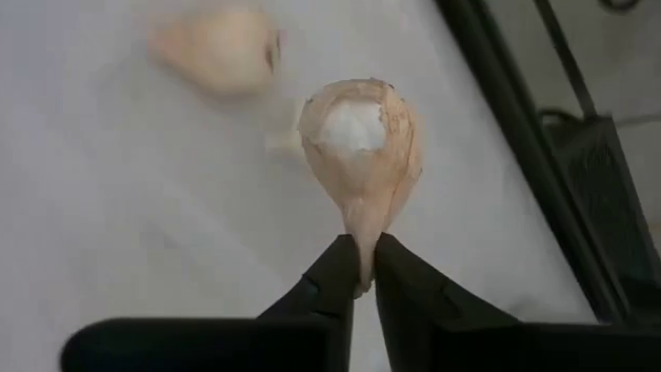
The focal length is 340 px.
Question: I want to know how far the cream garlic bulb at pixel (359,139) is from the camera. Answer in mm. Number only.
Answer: 106

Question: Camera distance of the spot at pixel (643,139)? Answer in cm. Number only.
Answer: 152.5

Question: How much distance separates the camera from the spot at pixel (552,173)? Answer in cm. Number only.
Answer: 25.1

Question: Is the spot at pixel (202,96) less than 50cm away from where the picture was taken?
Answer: Yes

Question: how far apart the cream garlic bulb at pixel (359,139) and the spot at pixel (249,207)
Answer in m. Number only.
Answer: 0.113

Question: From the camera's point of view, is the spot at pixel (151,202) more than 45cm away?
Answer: No

